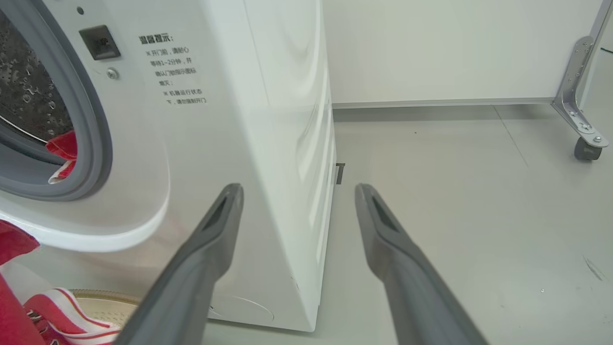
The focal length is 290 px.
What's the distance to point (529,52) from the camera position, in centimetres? Its depth is about 71.2 cm.
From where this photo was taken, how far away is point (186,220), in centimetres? Roughly 27.6 cm from the viewpoint.
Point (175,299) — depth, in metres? Maybe 0.063 m.
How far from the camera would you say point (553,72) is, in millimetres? Roughly 732 mm from the viewpoint.
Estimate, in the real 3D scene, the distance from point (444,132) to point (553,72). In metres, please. Roughly 0.275 m in a straight line.
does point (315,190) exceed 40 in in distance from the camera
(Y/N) N
